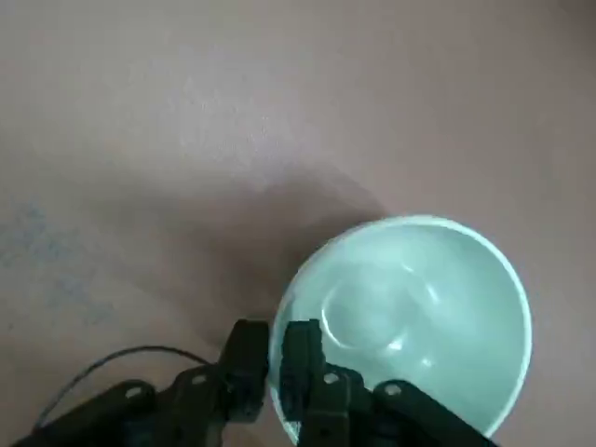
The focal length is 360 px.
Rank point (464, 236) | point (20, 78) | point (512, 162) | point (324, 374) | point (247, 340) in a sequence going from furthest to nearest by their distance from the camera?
point (512, 162) > point (20, 78) > point (464, 236) > point (247, 340) > point (324, 374)

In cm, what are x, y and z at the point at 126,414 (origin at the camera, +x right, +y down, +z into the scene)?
(-4.4, 4.7, 9.0)

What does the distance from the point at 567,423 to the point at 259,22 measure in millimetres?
313

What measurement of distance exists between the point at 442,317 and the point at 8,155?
0.233m

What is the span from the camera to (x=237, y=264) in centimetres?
20.0

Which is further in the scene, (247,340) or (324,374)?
(247,340)

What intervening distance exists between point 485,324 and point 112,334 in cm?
19.2

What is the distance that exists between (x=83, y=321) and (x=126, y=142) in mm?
100

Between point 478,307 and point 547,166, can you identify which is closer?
point 478,307

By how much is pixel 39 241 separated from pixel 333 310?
0.159 m

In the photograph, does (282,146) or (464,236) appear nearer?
(464,236)

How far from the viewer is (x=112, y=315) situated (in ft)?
0.642

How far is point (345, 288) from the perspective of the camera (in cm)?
19.0

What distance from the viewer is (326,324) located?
0.640ft

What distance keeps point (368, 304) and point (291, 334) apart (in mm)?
73

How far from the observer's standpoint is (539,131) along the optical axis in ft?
0.689

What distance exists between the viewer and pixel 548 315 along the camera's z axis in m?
0.226

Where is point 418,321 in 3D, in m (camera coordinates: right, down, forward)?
(0.061, 0.049, 0.186)

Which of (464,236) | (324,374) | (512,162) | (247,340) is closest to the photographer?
(324,374)

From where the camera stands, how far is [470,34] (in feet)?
0.652

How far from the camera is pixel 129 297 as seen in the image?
19.6cm

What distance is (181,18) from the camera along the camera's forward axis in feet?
0.594

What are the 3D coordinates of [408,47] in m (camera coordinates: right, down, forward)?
(0.059, -0.098, 0.196)
